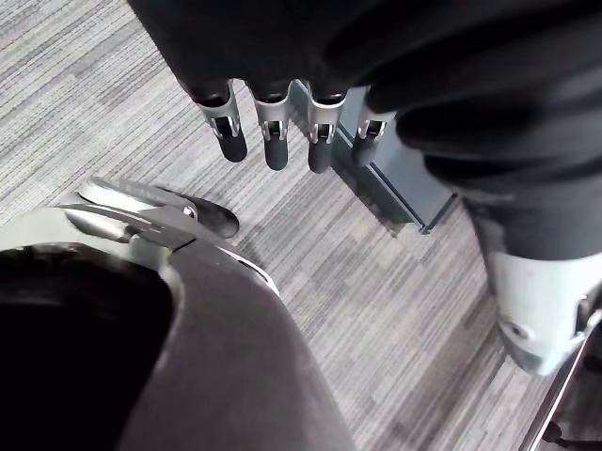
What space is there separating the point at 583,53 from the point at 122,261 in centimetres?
20.6

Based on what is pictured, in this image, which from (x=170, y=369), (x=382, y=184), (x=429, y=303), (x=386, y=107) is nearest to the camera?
(x=386, y=107)

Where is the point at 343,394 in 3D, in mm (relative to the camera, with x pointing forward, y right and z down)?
(667, 80, 374)

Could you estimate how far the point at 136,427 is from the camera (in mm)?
79

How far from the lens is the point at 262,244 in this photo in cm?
61.0

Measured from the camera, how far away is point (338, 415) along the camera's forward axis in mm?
144

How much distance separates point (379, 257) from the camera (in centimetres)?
69.4

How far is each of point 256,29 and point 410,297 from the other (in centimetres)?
73.9

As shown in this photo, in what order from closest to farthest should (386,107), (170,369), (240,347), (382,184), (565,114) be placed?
(565,114), (386,107), (170,369), (240,347), (382,184)

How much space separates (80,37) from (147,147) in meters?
0.218

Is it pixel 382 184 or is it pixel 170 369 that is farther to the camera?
pixel 382 184

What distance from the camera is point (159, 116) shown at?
54.8 centimetres

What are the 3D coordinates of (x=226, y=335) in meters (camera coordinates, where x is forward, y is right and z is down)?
(0.121, -0.035, 0.043)

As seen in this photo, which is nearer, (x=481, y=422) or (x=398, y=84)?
(x=398, y=84)

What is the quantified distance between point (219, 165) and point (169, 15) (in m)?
0.546

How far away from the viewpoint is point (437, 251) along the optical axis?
748 mm

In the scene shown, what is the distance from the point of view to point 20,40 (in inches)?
18.72

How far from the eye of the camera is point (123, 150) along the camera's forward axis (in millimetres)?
530

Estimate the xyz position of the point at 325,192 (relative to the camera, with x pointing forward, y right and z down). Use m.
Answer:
(0.653, 0.038, -0.096)

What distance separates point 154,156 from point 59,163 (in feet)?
0.495

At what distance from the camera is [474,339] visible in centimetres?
79.0

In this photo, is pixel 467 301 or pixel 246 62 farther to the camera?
pixel 467 301

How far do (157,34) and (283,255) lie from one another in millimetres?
559
